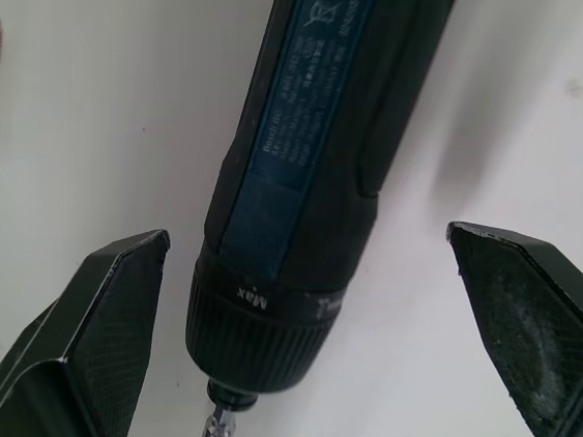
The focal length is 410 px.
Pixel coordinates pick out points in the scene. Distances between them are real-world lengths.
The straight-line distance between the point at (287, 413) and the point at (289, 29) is 0.108m.
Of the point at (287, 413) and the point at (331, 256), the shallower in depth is the point at (331, 256).
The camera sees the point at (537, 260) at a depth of 0.071m.
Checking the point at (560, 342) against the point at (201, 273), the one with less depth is the point at (560, 342).
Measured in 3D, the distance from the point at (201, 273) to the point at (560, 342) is 0.071m.
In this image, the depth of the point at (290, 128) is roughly 0.077m.
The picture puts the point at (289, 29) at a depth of 0.075m.
